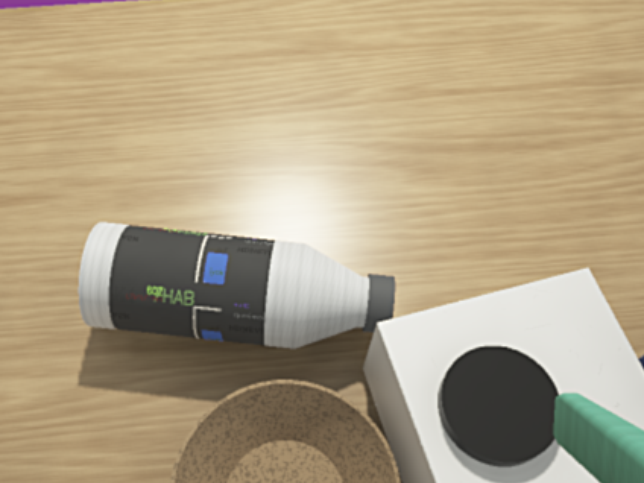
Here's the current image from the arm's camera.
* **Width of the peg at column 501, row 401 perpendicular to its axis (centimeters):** 5.0
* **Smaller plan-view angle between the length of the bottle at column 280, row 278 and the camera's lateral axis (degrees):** 5
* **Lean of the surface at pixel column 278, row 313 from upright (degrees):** 44
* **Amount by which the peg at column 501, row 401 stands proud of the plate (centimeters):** 0.8
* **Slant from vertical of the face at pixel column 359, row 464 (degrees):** 38
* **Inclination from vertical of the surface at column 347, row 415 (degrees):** 32
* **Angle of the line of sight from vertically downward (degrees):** 29
